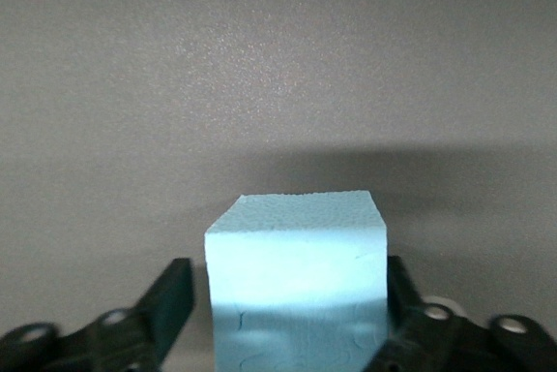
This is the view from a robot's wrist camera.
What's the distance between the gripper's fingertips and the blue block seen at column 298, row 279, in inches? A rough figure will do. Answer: Approximately 2 in.
